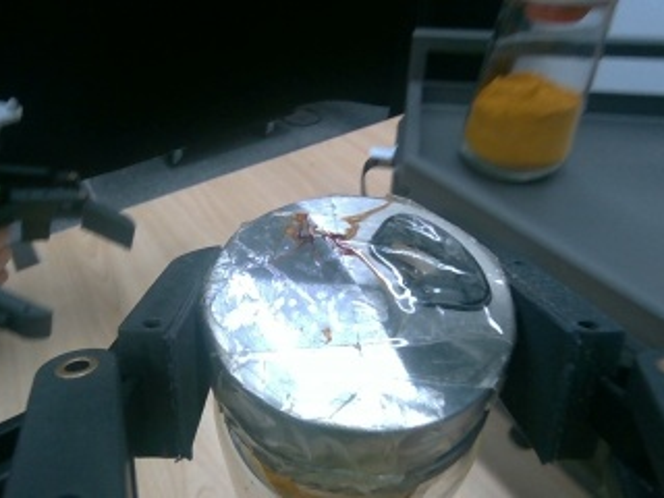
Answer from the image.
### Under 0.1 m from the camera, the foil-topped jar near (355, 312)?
yes

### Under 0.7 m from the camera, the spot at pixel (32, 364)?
yes

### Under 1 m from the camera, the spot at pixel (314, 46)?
no

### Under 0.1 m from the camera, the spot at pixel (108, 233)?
no

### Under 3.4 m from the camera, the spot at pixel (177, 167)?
yes

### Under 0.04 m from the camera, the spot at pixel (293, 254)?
no

